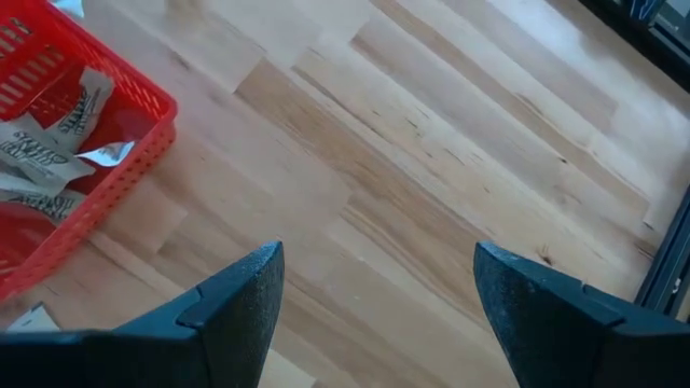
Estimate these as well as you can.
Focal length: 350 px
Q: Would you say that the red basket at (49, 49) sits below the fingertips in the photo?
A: No.
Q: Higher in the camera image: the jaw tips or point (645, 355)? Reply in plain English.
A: In the camera image, the jaw tips appear higher than point (645, 355).
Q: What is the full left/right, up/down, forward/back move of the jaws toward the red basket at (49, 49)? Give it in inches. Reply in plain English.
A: Reaching the red basket means the fingers travel 8 in left, 3 in up and 6 in forward.
